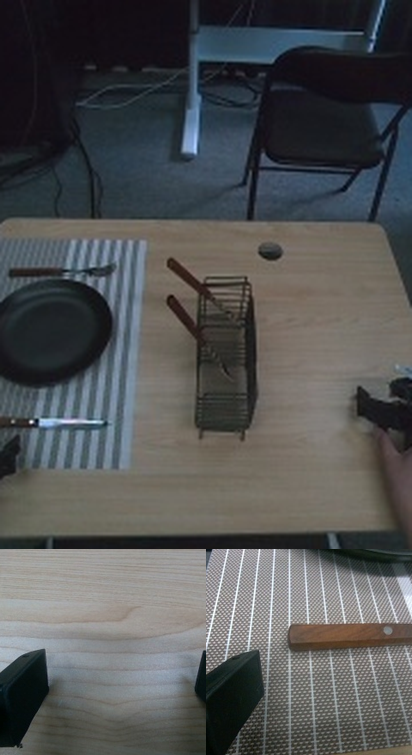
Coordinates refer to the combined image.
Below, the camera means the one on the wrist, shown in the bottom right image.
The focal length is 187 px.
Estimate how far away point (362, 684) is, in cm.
11.3
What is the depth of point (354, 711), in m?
0.10
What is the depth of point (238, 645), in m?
0.12
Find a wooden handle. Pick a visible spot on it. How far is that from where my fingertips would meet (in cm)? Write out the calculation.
Where the fingertips would meet: at (352, 664), depth: about 11.4 cm
Wooden handle: at (364, 635), depth: about 11.6 cm
Ahead = object depth - fingertip depth = 11.6 - 11.4 = 0.2 cm
Right of the fingertips: about 0.8 cm
Down from the fingertips: about -1.8 cm
Straight-line distance = sqrt(ahead^2 + right^2 + down^2) = sqrt(0.2^2 + 0.8^2 + (-1.8)^2) = 2.0 cm
